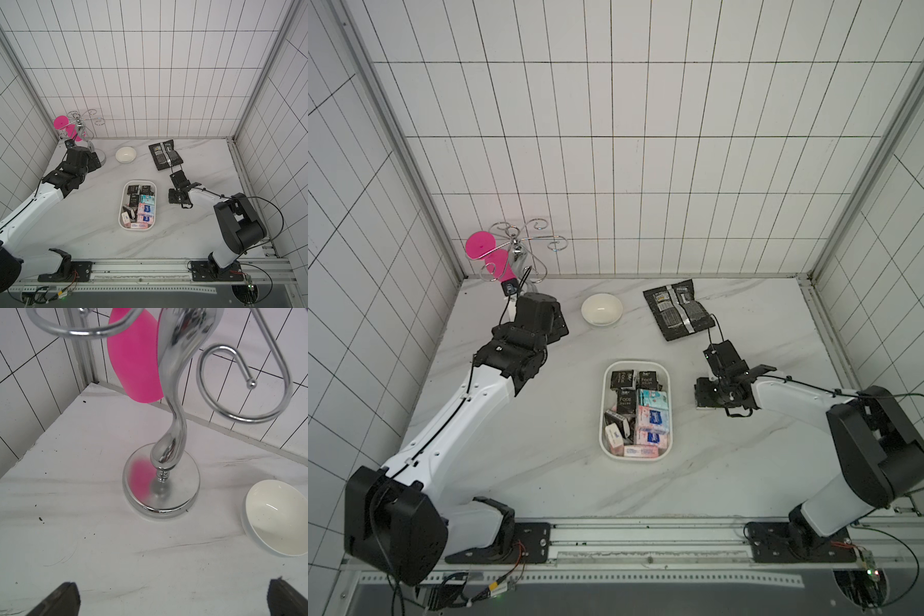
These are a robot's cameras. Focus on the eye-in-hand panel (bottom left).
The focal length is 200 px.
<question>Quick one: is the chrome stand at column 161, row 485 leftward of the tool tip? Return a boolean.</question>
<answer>true</answer>
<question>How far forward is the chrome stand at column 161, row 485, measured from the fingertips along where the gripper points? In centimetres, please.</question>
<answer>roughly 25.7 centimetres</answer>
